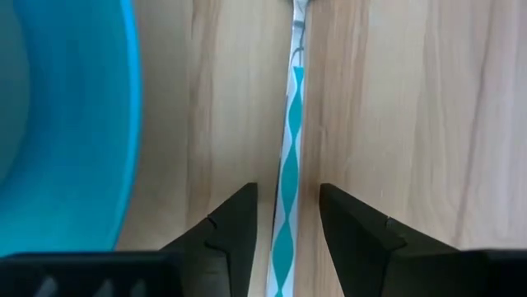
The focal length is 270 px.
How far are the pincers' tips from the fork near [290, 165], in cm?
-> 1.5cm
